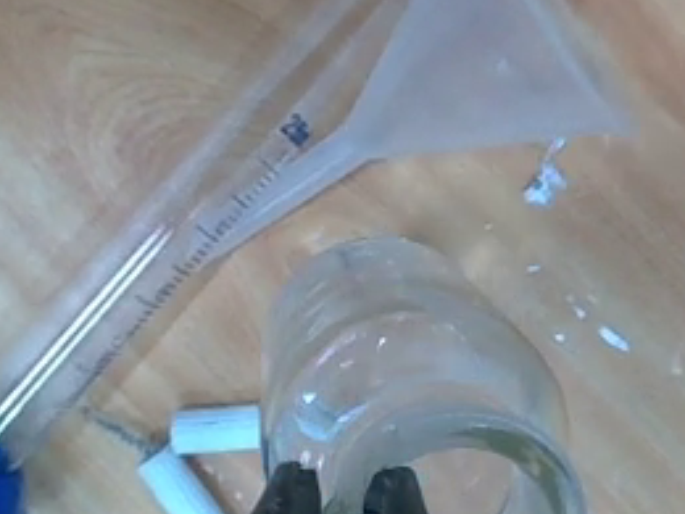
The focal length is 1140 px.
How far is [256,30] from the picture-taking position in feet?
0.88

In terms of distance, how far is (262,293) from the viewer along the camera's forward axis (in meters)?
0.27

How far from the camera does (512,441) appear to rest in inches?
5.78

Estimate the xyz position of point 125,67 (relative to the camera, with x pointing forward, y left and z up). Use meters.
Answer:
(0.268, 0.050, 0.043)

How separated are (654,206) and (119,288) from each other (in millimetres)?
129

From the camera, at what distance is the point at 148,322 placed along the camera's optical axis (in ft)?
0.90

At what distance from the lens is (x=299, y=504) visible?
0.12 m

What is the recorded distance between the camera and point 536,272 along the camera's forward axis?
273 mm

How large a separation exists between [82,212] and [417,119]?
8.2cm

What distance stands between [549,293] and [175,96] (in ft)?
0.33

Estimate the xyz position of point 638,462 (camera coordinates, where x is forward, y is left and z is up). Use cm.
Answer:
(27.8, -7.5, -5.2)

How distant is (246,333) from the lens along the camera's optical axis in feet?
0.90

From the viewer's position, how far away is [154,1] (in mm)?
266
